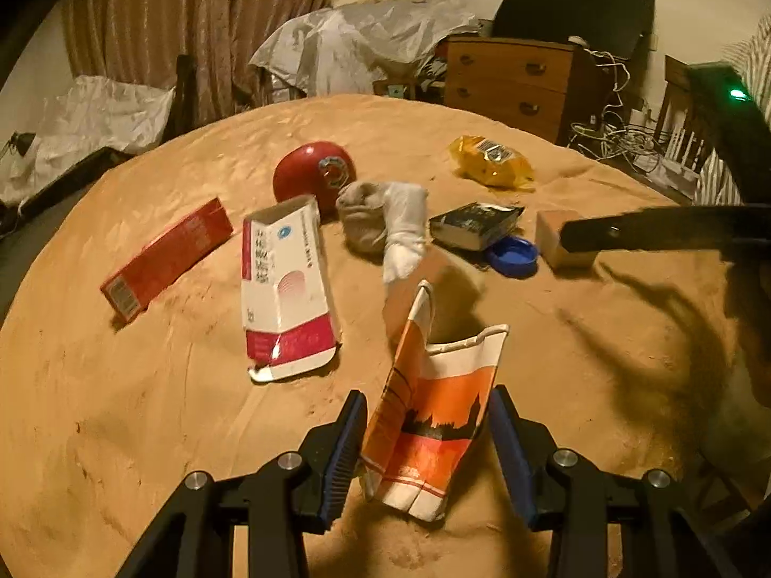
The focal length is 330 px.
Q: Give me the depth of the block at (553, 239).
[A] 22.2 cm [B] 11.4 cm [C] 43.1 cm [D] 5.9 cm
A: A
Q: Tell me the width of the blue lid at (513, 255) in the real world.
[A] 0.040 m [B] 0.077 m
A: A
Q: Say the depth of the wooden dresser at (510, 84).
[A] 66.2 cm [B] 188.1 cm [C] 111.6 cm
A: C
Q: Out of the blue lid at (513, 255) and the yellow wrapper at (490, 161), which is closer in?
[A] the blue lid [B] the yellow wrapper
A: A
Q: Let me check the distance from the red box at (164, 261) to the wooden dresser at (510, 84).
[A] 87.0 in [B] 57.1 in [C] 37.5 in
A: B
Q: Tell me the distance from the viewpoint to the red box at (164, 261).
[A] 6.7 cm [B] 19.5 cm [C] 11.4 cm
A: B
